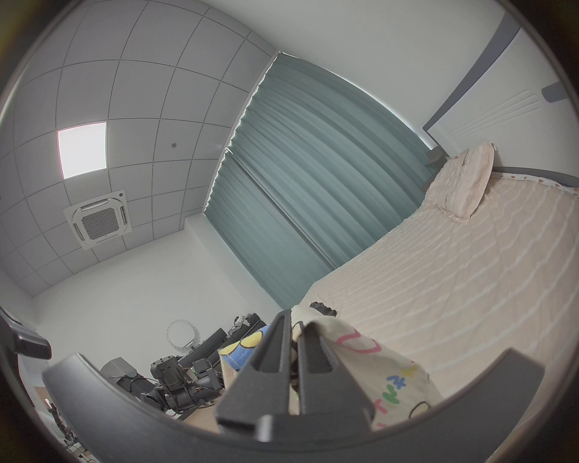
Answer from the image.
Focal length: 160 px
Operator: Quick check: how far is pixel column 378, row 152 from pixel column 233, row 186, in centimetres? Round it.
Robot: Somewhere around 222 cm.
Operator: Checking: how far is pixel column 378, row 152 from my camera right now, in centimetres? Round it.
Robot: Depth: 136 cm.
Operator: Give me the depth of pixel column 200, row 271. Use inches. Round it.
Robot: 112 in or so.
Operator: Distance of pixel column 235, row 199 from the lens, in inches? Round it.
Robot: The depth is 103 in.
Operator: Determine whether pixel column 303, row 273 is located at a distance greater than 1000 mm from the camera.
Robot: yep
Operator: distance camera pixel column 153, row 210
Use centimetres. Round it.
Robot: That's 213 cm.
